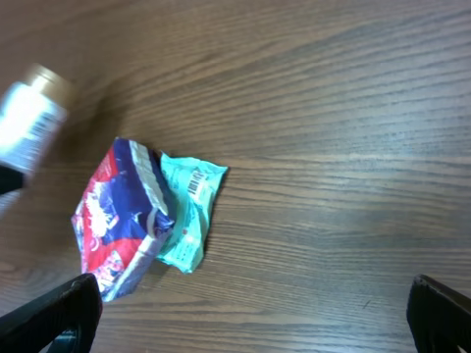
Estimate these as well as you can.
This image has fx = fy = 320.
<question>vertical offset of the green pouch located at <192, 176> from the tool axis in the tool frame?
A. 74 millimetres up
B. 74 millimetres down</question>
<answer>B</answer>
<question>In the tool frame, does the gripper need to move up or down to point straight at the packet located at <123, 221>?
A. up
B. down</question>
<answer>B</answer>
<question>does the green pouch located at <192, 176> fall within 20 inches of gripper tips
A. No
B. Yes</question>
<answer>B</answer>
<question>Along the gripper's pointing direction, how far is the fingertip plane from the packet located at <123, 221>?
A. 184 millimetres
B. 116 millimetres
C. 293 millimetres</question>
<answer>A</answer>
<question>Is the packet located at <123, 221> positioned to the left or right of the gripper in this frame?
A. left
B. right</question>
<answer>A</answer>
